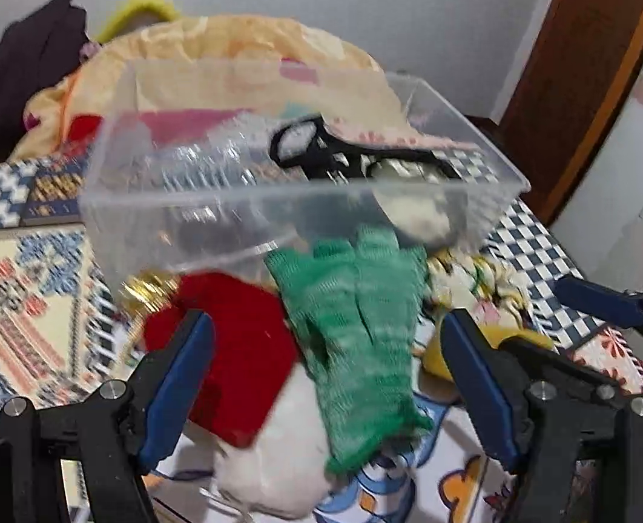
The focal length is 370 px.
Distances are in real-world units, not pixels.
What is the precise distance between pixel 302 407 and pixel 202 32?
77.7cm

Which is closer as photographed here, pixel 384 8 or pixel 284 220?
pixel 284 220

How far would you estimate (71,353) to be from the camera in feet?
0.518

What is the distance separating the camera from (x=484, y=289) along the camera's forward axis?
0.761 feet

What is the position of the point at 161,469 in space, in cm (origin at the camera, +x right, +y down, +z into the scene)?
(-7.1, 9.5, 13.6)

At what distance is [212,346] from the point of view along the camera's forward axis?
117mm

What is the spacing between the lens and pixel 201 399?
0.446 ft

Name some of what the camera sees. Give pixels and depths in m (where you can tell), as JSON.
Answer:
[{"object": "peach blanket", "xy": [238, 45], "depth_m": 0.671}, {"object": "clear plastic bin", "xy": [220, 197]}, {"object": "wooden door", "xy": [590, 9], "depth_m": 1.297}, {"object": "black-and-white garment", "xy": [359, 160]}]

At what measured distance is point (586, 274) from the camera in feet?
4.000

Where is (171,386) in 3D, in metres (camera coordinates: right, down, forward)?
(-0.037, 0.031, 0.082)

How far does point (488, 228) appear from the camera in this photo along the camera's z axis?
24.3 cm

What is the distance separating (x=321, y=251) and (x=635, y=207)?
1370 mm

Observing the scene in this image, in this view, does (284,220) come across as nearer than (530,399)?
No

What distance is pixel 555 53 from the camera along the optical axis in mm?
1624

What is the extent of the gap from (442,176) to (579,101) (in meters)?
2.016

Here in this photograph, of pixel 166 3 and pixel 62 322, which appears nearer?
pixel 62 322

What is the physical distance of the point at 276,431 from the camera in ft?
0.450

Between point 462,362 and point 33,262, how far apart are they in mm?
237
